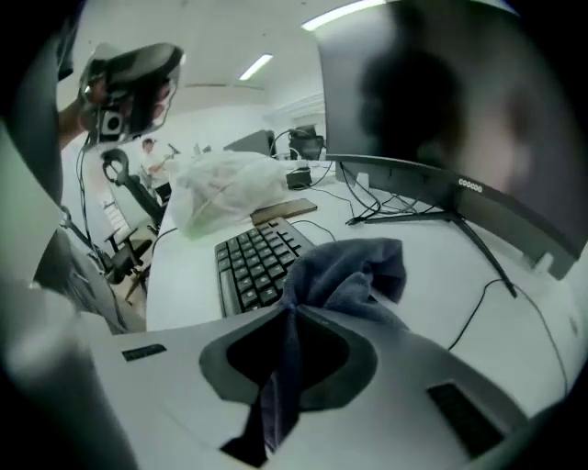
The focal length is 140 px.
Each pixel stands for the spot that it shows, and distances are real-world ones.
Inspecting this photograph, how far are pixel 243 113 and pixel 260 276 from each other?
4847 millimetres

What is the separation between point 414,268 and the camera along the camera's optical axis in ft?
0.499

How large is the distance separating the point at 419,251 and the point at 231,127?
15.280 ft

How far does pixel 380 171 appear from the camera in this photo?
0.328 metres

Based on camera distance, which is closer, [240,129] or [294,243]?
[294,243]

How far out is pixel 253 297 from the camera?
0.419ft

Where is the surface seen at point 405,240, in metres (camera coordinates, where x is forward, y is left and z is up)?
(0.199, -0.187, -0.005)

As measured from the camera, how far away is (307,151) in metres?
1.516

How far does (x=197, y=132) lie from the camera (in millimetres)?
2635

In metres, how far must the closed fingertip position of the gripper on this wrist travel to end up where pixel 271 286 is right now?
0.034

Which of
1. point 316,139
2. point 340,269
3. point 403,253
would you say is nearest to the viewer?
point 340,269

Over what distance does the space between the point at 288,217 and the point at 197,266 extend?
0.199 m

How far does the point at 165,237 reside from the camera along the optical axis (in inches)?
11.46

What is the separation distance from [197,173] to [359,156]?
0.350 m

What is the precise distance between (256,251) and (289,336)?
11.5 cm

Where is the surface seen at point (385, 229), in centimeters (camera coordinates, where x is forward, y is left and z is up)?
(22.8, -16.5, 1.3)

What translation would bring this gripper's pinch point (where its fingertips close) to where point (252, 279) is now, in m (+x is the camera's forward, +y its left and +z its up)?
(0.042, 0.041, 0.005)

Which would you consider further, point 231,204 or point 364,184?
point 364,184

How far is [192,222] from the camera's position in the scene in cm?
26.0

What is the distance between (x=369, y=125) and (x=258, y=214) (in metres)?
0.299

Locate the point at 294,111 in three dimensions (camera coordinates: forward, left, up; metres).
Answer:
(2.935, 0.017, 3.322)

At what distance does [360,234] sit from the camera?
0.226m

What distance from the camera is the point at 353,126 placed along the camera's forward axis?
22.9 cm

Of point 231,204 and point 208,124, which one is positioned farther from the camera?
point 208,124

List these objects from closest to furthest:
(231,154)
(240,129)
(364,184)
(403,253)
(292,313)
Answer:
(292,313) → (403,253) → (231,154) → (364,184) → (240,129)

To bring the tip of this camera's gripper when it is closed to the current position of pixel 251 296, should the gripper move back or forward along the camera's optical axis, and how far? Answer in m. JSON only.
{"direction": "forward", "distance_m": 0.022}

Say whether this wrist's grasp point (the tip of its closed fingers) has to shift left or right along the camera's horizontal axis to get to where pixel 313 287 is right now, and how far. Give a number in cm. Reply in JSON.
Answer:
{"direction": "right", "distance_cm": 2.3}
